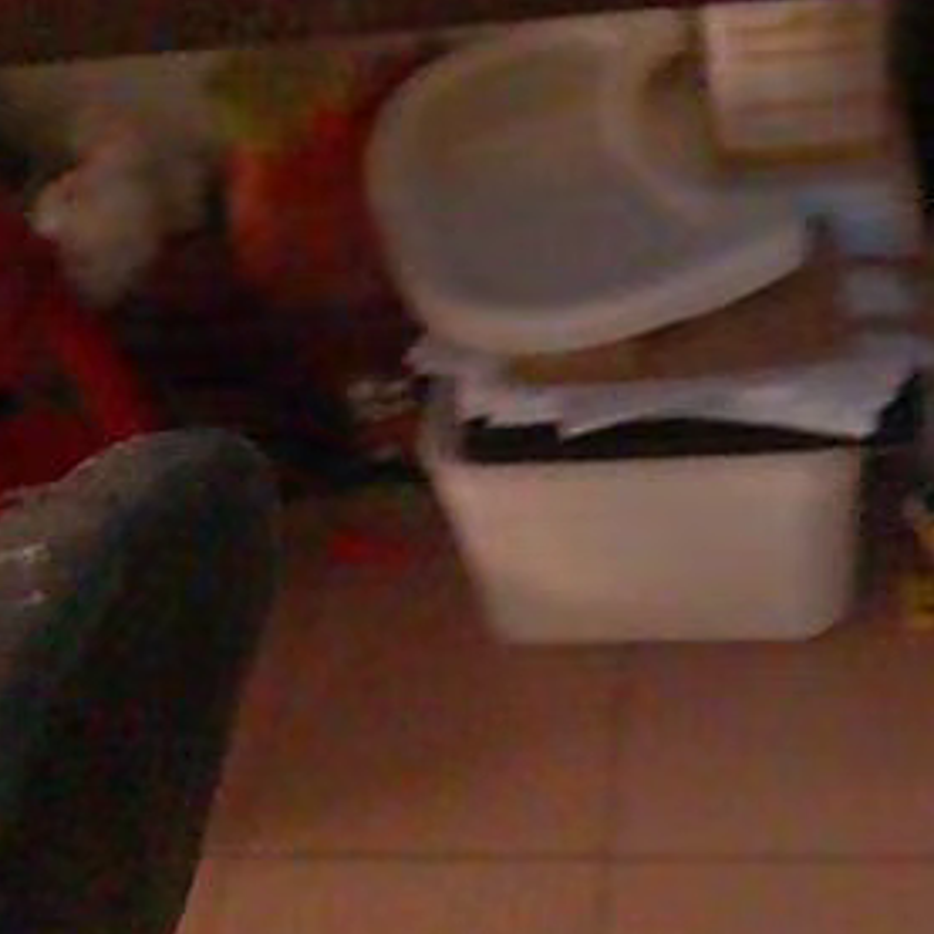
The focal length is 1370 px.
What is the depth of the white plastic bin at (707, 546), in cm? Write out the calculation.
Real span ≈ 31.1 cm
Endpoints: (445, 510), (853, 567)
Apparent span = √((853 - 445)² + (567 - 510)²) = 412 px
Distance from the camera = focal length × real span / apparent span = 1370 × 31.1 / 412 = 103.4 cm
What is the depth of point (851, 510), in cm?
102.0
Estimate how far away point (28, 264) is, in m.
0.922
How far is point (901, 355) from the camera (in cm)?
94.5
